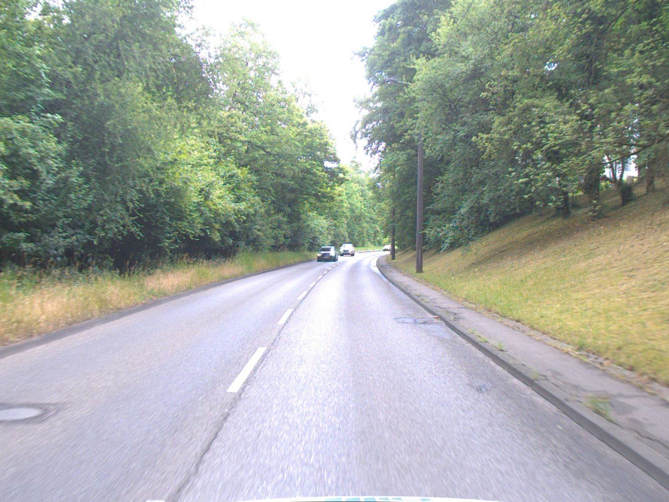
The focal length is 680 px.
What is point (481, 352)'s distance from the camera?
988 centimetres

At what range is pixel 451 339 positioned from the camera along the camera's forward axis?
1138cm

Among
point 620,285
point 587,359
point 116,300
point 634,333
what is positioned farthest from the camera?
point 116,300

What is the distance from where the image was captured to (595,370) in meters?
7.75

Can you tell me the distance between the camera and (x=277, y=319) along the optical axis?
13901mm

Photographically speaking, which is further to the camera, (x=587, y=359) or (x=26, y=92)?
(x=26, y=92)

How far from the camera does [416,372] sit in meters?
8.38

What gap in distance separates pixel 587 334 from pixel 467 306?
6.53 metres

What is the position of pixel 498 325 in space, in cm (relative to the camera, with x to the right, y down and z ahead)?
(301, 130, 1236)

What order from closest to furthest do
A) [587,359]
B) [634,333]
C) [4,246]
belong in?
[587,359], [634,333], [4,246]

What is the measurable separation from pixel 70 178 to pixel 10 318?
529 centimetres

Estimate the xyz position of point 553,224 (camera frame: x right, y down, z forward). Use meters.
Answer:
(9.32, -1.08, 28.60)

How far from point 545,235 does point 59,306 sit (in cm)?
1933

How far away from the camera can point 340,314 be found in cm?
1532

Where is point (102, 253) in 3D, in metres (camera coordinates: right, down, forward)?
(-7.33, 0.07, 21.44)

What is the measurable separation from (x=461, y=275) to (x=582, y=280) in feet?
37.2

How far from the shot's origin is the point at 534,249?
24.1m

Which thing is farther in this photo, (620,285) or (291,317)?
(291,317)

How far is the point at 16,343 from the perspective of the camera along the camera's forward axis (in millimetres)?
9555

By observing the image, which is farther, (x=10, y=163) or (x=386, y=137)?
(x=386, y=137)

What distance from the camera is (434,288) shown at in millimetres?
23116

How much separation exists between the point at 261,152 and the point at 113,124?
1210 inches

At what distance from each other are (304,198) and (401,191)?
2068 cm
